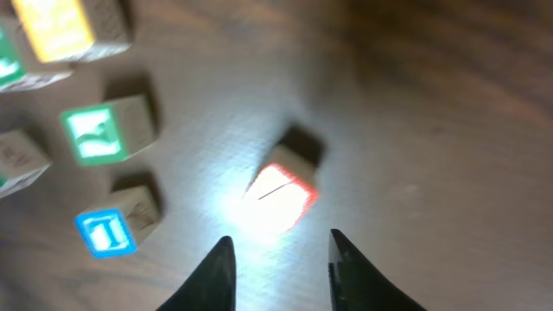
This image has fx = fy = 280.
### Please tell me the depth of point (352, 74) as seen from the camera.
144mm

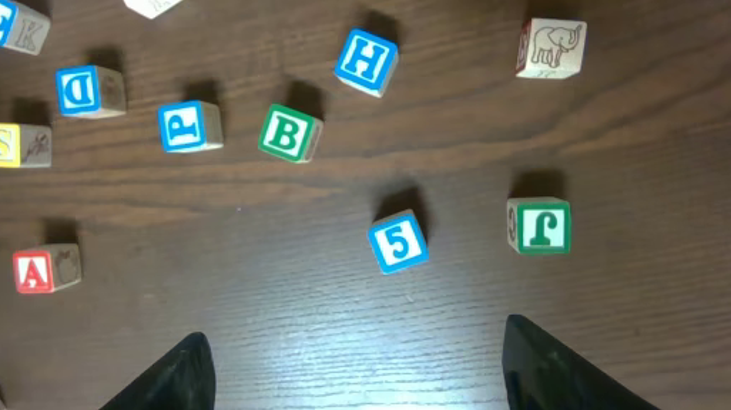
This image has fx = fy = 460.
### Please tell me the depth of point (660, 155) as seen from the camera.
296mm

